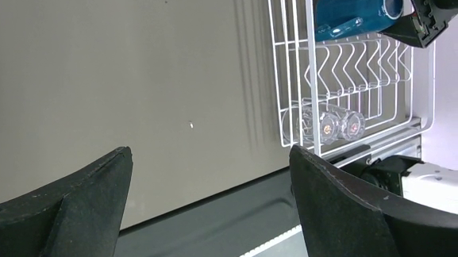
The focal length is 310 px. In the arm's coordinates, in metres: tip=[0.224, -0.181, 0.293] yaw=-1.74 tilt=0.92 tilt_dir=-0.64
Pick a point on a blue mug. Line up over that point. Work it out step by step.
Blue mug: pixel (355, 9)
Going straight down, the gripper lands at: (99, 114)
Offset right in the picture ≈ 0.351 m
Offset up in the picture ≈ 0.149 m
Picture right, in the arm's axes = (cos(yaw), sin(yaw)) = (cos(-1.74), sin(-1.74)) = (-0.168, -0.986)
Picture up, in the arm's axes = (-sin(yaw), cos(yaw)) = (0.986, -0.168)
Move = offset right × picture right + offset up × picture up = 0.351 × (-0.168, -0.986) + 0.149 × (0.986, -0.168) = (0.088, -0.371) m
Goal = tip + move = (0.224, -0.181) + (0.088, -0.371) = (0.312, -0.552) m
Length of the move = √(0.088² + (-0.371)²) = 0.381 m
Already lined up (within 0.02 m)? 0.381 ≥ 0.02, so no
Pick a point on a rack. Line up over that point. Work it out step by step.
Rack: pixel (287, 50)
Going straight down, the gripper lands at: (99, 114)
Offset right in the picture ≈ 0.302 m
Offset up in the picture ≈ 0.095 m
Picture right, in the arm's axes = (cos(yaw), sin(yaw)) = (cos(-1.74), sin(-1.74)) = (-0.168, -0.986)
Picture up, in the arm's axes = (-sin(yaw), cos(yaw)) = (0.986, -0.168)
Move = offset right × picture right + offset up × picture up = 0.302 × (-0.168, -0.986) + 0.095 × (0.986, -0.168) = (0.043, -0.314) m
Goal = tip + move = (0.224, -0.181) + (0.043, -0.314) = (0.267, -0.495) m
Length of the move = √(0.043² + (-0.314)²) = 0.317 m
Already lined up (within 0.02 m)? 0.317 ≥ 0.02, so no
